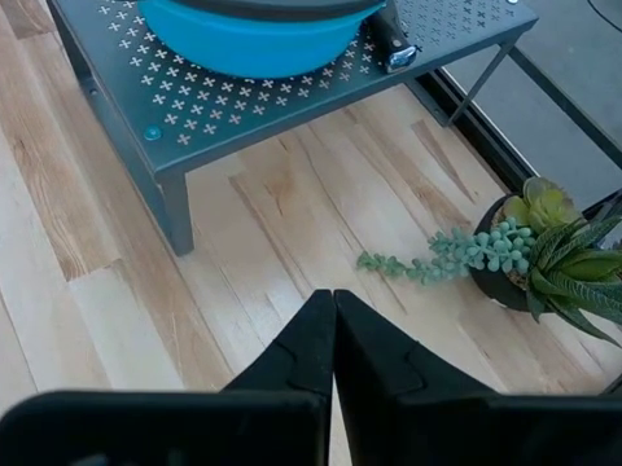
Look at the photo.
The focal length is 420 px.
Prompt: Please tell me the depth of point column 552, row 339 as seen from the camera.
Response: It's 373 millimetres away.

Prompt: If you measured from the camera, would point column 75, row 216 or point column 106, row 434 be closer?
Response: Closer: point column 106, row 434

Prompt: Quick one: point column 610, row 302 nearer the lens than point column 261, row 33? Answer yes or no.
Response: no

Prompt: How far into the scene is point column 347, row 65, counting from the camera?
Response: Its depth is about 278 millimetres.

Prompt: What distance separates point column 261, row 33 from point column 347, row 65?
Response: roughly 94 millimetres

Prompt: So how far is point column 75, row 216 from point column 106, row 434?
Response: Looks like 354 millimetres.

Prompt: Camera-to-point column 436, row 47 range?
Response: Maybe 300 millimetres.

